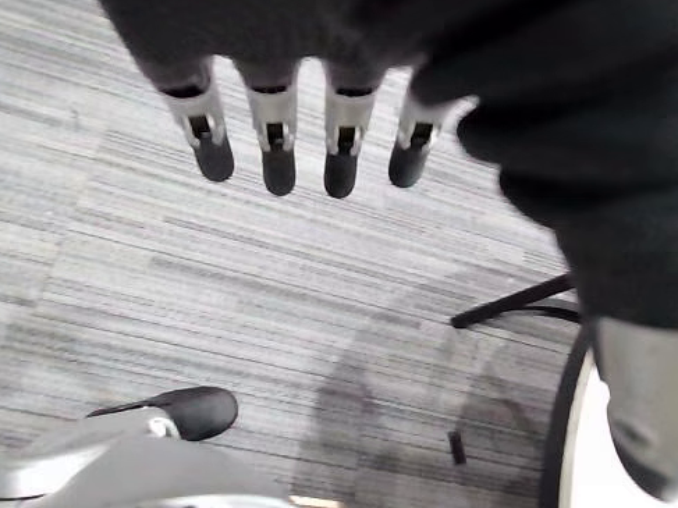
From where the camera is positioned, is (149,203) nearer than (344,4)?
No

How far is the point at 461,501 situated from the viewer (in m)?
0.581

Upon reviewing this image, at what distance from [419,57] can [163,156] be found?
2.099 feet

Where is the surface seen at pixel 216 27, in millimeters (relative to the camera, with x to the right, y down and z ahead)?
(-21, -38, 73)

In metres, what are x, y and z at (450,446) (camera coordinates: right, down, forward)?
(0.165, 0.285, 0.608)

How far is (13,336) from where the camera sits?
49.0 cm

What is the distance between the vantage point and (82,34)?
66.7cm

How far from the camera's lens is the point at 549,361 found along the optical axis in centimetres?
72.6

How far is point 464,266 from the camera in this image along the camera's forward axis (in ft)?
2.451

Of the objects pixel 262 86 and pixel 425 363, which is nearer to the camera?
pixel 262 86

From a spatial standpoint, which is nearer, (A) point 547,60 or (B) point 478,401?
(A) point 547,60

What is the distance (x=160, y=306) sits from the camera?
1.817ft

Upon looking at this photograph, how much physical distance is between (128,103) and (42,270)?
0.931 feet

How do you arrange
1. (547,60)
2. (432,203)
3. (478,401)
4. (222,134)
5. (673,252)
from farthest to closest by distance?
(432,203)
(478,401)
(222,134)
(673,252)
(547,60)

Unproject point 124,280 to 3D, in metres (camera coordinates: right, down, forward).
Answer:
(-0.288, 0.036, 0.552)

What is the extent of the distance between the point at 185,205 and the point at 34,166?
20.3 cm

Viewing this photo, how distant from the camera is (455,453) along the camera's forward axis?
606 millimetres

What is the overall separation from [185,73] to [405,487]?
2.000ft

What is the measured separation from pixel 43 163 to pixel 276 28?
2.124 feet

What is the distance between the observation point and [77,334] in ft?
1.676

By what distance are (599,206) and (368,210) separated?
654 mm

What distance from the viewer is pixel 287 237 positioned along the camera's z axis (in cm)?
65.4

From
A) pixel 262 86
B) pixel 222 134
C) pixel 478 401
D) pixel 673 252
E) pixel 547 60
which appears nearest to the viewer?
pixel 547 60
